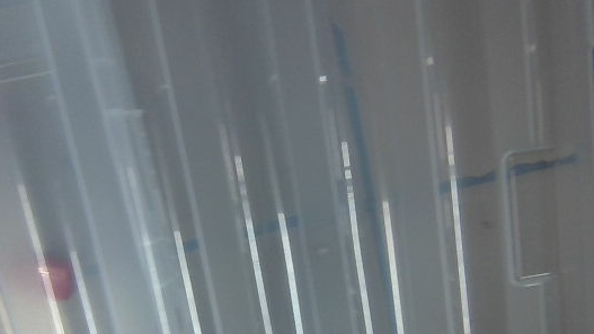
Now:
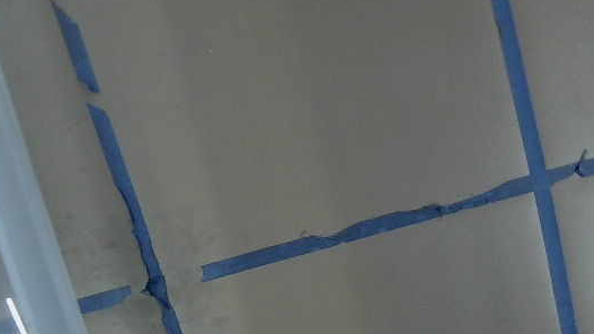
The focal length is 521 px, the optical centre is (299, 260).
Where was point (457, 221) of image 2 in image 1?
[556, 171]
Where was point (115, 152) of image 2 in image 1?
[357, 115]
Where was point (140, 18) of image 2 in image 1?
[384, 31]
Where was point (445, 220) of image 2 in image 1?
[550, 170]
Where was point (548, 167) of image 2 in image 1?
out of view
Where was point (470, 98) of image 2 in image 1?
[570, 97]
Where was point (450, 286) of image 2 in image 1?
[549, 211]
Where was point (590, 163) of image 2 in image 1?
out of view
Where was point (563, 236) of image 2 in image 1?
out of view
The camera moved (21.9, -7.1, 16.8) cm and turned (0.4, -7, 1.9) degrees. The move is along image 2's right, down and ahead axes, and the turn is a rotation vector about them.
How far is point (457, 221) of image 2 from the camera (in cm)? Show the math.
Same point in image 1: (556, 171)
Lens distortion: small
Corrected for the turn = (556, 171) rotated by (-0.4, 7, -1.9) degrees = (637, 158)
Disparity in x = 637 - 457 = 180 px
Pixels from centre = 637 - 299 = 338 px
Depth = (focal length * move right - pixels from centre * move ahead) / disparity = (521 * 21.9 - 338 * 16.8) / 180 = (11409.9 - 5678.4) / 180 = 5731.5 / 180 = 31.8 cm
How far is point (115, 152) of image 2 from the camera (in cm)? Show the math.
Same point in image 1: (357, 115)
Lens distortion: small
Corrected for the turn = (357, 115) rotated by (-0.4, 7, -1.9) degrees = (418, 113)
Disparity in x = 418 - 115 = 303 px
Pixels from centre = 418 - 299 = 119 px
Depth = (focal length * move right - pixels from centre * move ahead) / disparity = (521 * 21.9 - 119 * 16.8) / 303 = (11409.9 - 1999.2) / 303 = 9410.7 / 303 = 31.1 cm
